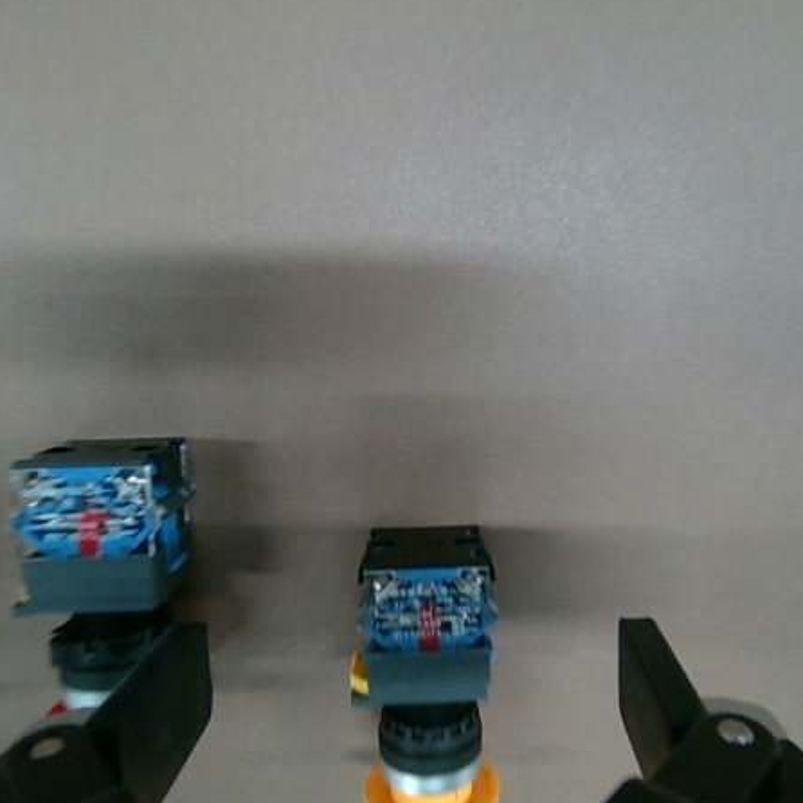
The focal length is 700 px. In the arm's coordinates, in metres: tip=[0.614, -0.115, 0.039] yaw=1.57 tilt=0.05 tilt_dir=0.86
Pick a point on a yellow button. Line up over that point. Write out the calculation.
Yellow button: pixel (425, 656)
Where the gripper would land: (414, 592)
Gap right in the picture ~ 0.003 m
Gap up in the picture ~ -0.018 m
Picture right, in the arm's axes = (cos(yaw), sin(yaw)) = (cos(1.57), sin(1.57)) = (0.001, 1.000)
Picture up, in the arm's axes = (-sin(yaw), cos(yaw)) = (-1.000, 0.001)
Move = gap right * picture right + gap up * picture up = 0.003 * (0.001, 1.000) + (-0.018) * (-1.000, 0.001) = (0.018, 0.003) m
New position = tip + move = (0.614, -0.115) + (0.018, 0.003) = (0.632, -0.112) m
Distance to move = sqrt(0.018**2 + 0.003**2) = 0.018 m
Lined up already (within 0.02 m)? 0.018 < 0.02, so yes
